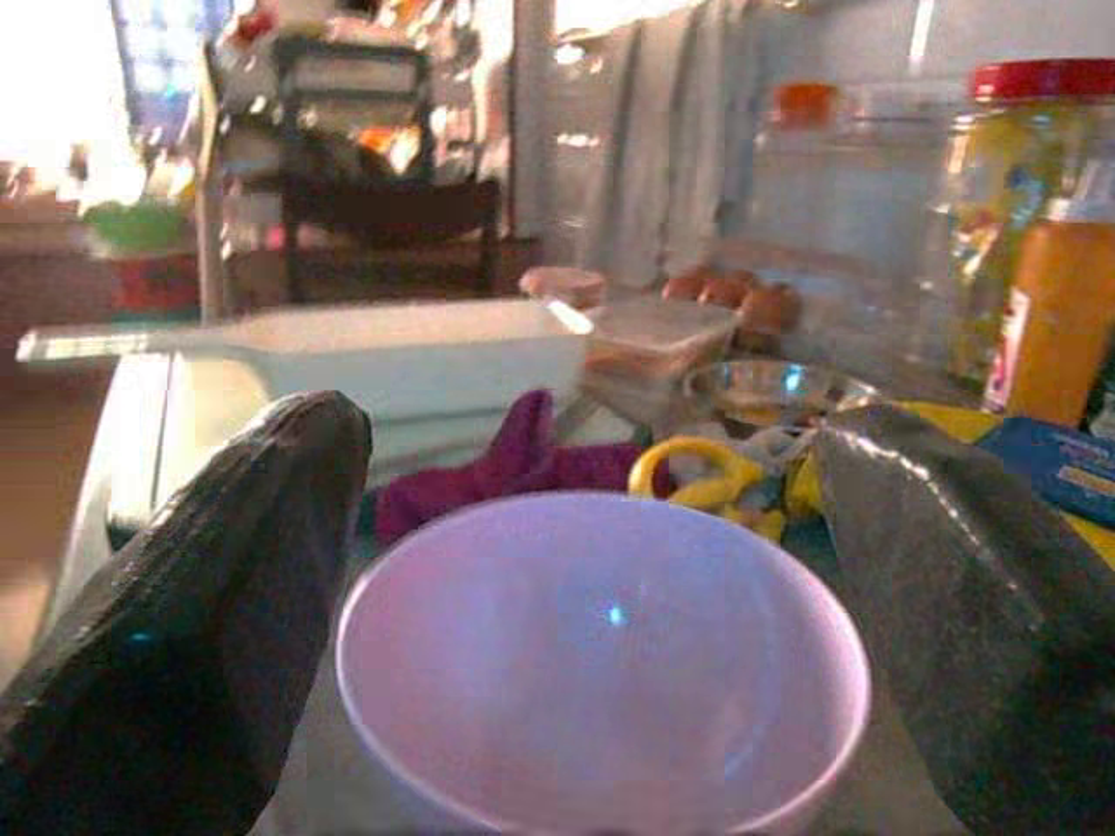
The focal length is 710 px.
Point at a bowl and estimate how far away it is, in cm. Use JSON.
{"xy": [567, 662], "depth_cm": 22.2}
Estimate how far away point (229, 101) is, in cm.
119.4
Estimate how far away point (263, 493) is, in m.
0.07
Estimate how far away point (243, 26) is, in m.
1.23
